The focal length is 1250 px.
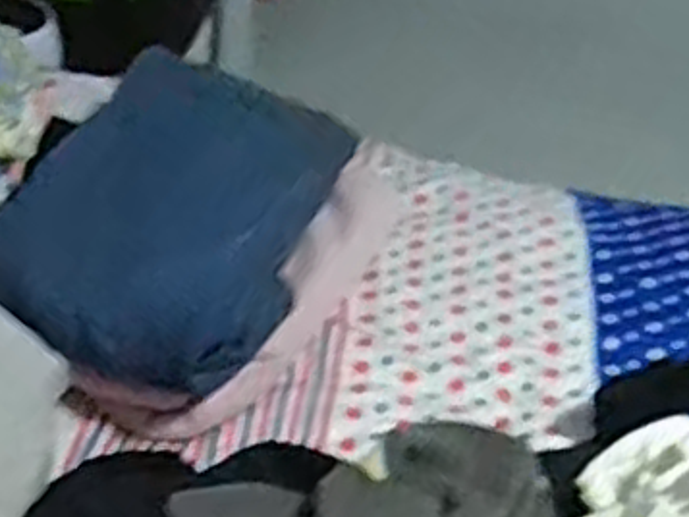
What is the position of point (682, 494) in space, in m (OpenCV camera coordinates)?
(0.281, 0.198, 1.057)

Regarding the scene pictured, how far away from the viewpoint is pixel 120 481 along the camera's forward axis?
3.358ft

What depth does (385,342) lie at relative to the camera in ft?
4.518

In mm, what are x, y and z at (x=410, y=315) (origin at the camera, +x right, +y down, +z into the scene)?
(73, 65, 1421)

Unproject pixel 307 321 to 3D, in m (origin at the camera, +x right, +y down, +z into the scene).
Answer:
(-0.041, 0.069, 1.366)

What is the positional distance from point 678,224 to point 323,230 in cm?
49.0

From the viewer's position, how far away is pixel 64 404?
3.811ft

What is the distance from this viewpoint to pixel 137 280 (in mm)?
1207

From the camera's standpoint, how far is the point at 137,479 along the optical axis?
101.8cm

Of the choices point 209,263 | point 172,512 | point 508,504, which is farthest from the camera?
point 209,263

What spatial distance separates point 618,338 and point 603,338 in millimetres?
17

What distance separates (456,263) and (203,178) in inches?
14.36

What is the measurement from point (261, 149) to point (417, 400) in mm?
321

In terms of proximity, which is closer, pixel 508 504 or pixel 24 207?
pixel 508 504

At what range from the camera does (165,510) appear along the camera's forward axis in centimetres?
98.7

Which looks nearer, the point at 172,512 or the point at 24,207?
the point at 172,512

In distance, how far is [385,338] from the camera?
1.380 m

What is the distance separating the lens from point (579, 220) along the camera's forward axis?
5.324ft

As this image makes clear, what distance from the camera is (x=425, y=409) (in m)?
1.305

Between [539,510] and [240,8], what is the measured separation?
156.6 cm

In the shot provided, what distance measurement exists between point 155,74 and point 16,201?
0.795 ft

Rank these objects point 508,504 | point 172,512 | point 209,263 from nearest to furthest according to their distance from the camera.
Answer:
point 172,512 < point 508,504 < point 209,263
